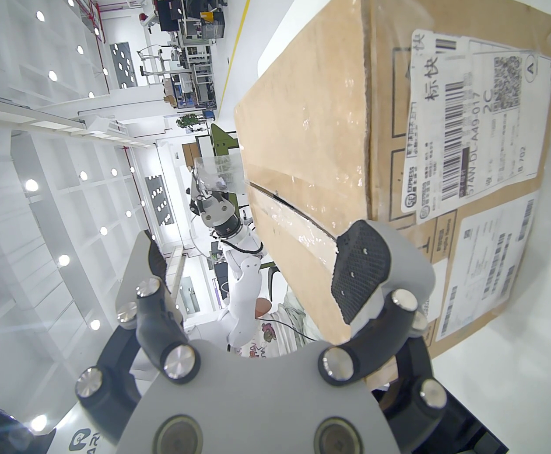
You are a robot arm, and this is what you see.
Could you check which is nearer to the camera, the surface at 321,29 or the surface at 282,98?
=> The surface at 321,29.
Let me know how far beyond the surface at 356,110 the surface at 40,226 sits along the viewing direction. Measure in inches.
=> 141.7 in.
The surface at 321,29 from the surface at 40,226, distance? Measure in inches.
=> 233.7 in.
